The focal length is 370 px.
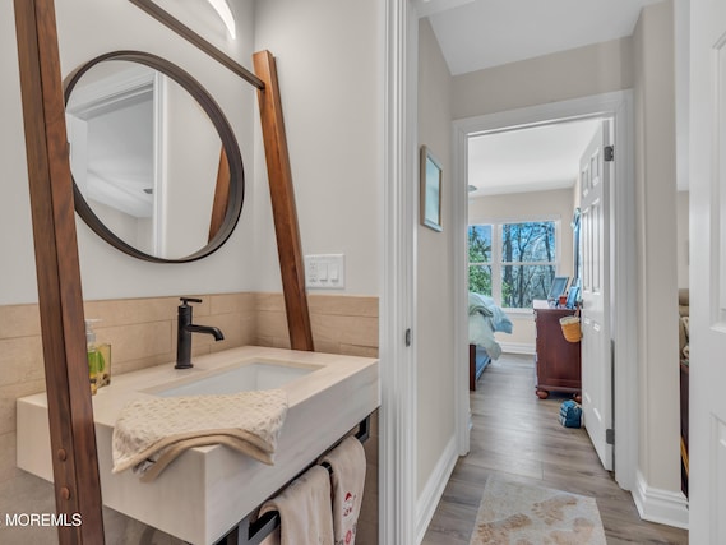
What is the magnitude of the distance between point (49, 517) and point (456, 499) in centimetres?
173

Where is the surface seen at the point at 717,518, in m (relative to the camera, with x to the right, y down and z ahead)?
(0.79, 0.55, 0.84)

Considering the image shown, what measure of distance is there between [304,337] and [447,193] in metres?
1.37

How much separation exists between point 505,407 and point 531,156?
2666 millimetres

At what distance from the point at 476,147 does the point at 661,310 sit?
8.18ft

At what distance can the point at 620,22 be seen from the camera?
1.92 meters

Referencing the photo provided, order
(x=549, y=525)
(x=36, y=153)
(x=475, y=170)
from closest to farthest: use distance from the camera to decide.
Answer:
1. (x=36, y=153)
2. (x=549, y=525)
3. (x=475, y=170)

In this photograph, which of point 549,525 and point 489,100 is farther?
point 489,100

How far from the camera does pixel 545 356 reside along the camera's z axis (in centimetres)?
356

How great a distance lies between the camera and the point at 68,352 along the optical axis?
67cm

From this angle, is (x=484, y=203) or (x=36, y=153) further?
(x=484, y=203)

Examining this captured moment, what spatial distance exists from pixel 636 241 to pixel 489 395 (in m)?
2.11

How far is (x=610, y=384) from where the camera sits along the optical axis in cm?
214

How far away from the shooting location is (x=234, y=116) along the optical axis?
1402 millimetres

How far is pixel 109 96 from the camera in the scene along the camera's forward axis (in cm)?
103

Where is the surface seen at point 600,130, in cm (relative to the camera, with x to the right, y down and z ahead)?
(144, -86, 228)

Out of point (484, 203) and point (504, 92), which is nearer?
point (504, 92)

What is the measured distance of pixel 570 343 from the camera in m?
3.48

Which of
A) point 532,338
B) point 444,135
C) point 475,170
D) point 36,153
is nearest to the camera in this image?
point 36,153

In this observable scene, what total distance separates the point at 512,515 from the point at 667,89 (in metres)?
2.16

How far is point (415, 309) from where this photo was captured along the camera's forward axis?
1.40 meters

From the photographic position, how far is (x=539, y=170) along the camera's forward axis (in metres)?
4.66

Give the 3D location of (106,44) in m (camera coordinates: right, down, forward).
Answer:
(-0.69, -0.61, 1.01)
